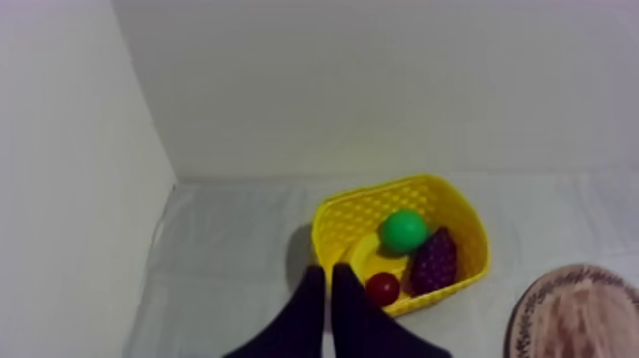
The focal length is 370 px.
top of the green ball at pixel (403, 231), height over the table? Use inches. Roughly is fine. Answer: 3
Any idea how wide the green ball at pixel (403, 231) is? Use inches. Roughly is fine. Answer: 3
